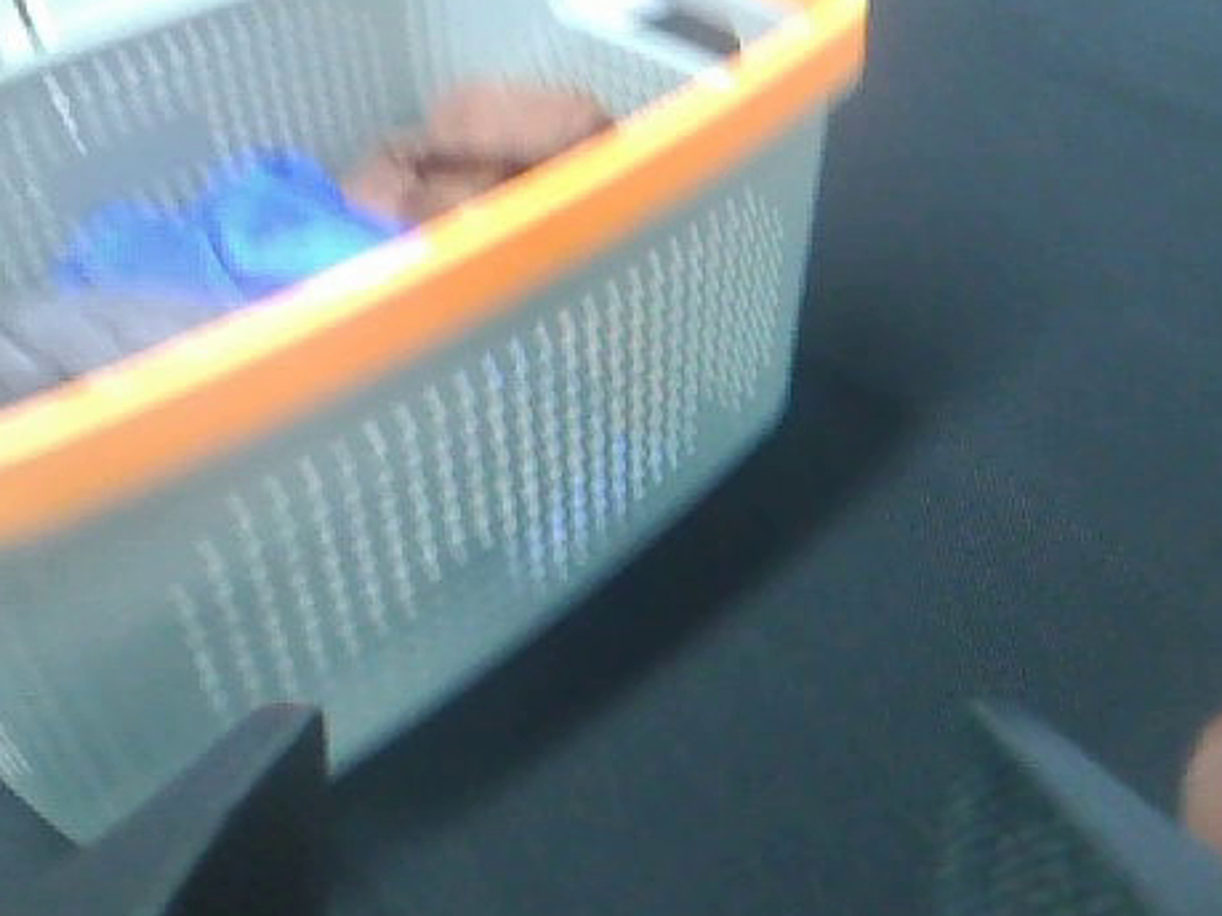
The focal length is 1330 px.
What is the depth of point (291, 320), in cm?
31.2
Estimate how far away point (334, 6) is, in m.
0.588
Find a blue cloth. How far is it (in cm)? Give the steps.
Position in the image: (270, 225)
Opposite edges: (82, 287), (341, 195)
Apparent size = √((341 - 82)² + (287 - 195)²) = 275 px
Actual size ≈ 11.3 cm
Distance = focal length · actual size / apparent size = 1330 · 11.3 / 275 = 54.7 cm
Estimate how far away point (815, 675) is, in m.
0.437
